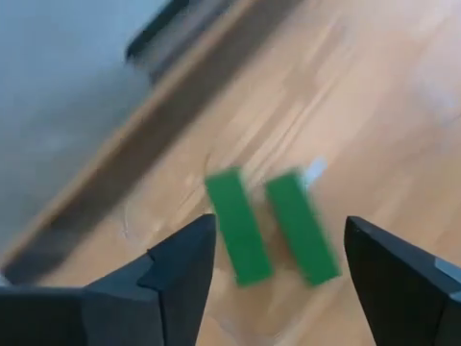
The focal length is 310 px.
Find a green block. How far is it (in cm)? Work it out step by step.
Pixel: (252, 263)
Opposite edges: (220, 173), (257, 281)
Apparent size = √((257 − 220)² + (281 − 173)²) = 114 px
Physical size ≈ 7.5 cm
Distance from the camera = focal length × physical size / apparent size = 310 × 7.5 / 114 = 20.4 cm
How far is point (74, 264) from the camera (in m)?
0.208
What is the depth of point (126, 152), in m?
0.214
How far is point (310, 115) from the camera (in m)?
0.221
